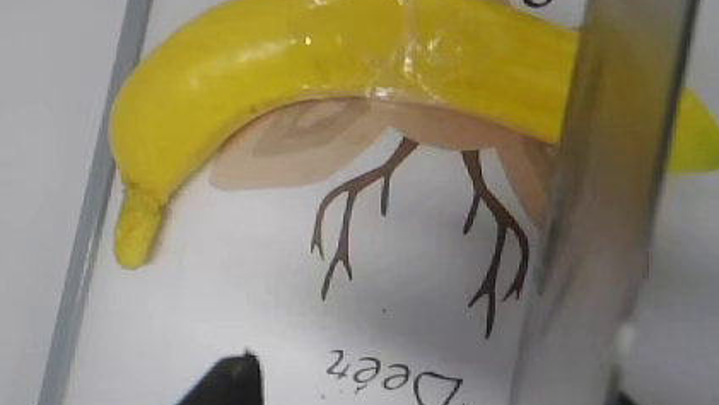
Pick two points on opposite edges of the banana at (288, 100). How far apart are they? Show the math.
Actual span ≈ 13.0 cm
Opposite edges: (115, 153), (549, 22)
Span in pixels = √((549 - 115)² + (153 - 22)²) = 453 px
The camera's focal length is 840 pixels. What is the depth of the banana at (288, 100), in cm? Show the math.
Depth = focal length × actual span / span in pixels = 840 × 13.0 / 453 = 24.1 cm
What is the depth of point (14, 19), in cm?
27.9
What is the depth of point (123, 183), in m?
0.25
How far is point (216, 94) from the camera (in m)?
0.24
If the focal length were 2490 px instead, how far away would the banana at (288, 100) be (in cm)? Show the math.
Depth = focal length × actual span / span in pixels = 2490 × 13.0 / 453 = 71.5 cm
